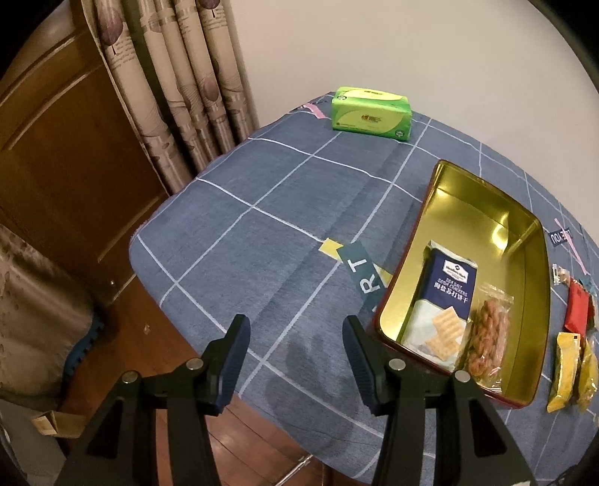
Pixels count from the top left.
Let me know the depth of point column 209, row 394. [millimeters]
It's about 62 mm away.

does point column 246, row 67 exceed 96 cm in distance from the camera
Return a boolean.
false

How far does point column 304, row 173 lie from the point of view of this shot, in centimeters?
Roughly 29.4 cm.

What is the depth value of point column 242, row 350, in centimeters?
It's about 9.4 cm away.

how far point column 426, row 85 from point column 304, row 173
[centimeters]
About 37.7 cm apart.

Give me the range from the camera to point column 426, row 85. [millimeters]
330 mm, roughly.

